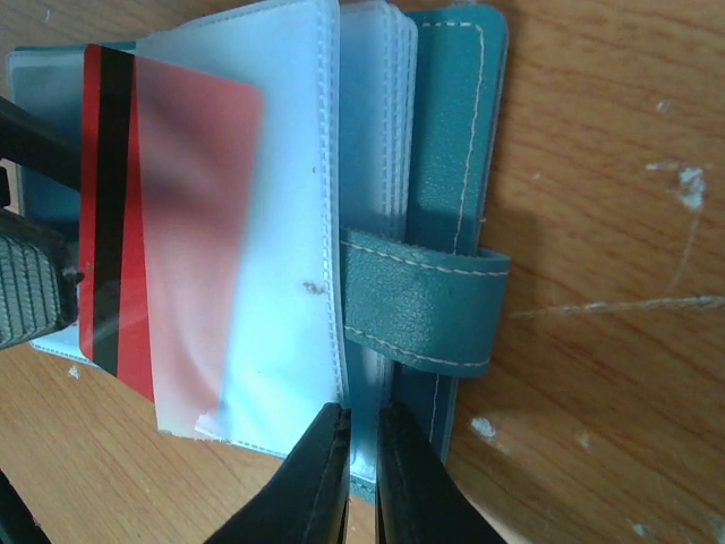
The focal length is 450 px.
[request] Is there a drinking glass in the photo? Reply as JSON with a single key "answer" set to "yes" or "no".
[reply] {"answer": "no"}
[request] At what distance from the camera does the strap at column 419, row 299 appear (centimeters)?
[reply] Roughly 7.8 cm.
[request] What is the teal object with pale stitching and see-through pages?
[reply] It is a card holder with clear plastic sleeves.
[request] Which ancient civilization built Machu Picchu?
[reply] The Inca
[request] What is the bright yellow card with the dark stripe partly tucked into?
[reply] The card with the dark stripe is red, not yellow, and it is partly tucked into a clear plastic sleeve.
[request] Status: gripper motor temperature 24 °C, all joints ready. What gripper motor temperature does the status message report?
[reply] The status message reports a gripper motor temperature of 24 °C.
